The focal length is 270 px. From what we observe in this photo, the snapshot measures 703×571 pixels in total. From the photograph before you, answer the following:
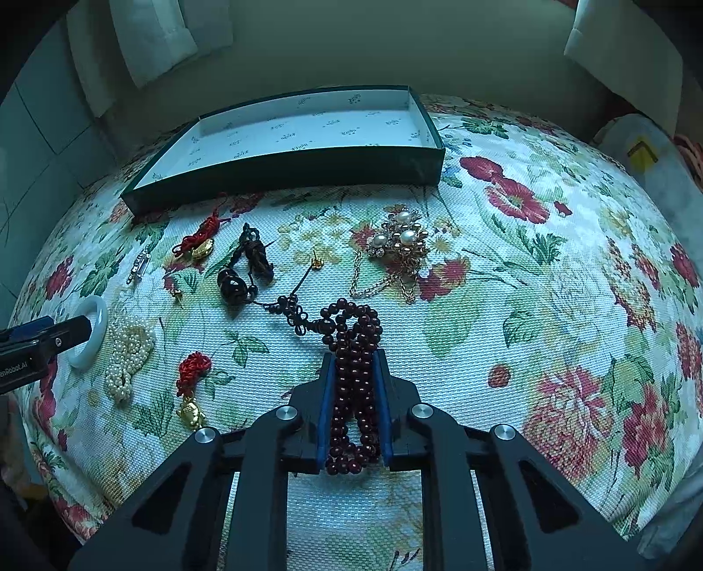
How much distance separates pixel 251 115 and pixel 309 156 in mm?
242

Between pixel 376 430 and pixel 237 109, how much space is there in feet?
1.426

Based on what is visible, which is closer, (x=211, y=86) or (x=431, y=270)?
(x=431, y=270)

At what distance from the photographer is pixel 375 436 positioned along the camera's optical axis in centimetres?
10.4

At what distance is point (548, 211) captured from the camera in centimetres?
18.7

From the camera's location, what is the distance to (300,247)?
17.5cm

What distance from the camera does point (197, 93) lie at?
0.442 metres

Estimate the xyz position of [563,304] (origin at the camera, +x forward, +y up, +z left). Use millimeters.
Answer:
(138, -7, -137)

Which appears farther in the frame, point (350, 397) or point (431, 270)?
point (431, 270)

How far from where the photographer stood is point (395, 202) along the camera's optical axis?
194 mm

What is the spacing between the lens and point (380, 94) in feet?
0.971

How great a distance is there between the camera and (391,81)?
1.480 ft

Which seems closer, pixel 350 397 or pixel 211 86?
pixel 350 397

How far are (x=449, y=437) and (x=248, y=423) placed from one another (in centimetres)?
9.8

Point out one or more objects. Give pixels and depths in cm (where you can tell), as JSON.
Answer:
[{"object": "dark green box", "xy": [286, 169], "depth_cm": 19.5}, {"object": "pearl strand", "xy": [128, 352]}, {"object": "black bead cord", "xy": [246, 268]}]

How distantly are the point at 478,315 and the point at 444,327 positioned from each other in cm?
2.2

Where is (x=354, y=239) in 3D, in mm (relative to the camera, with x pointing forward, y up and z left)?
(176, 36, 0)

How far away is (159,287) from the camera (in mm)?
167
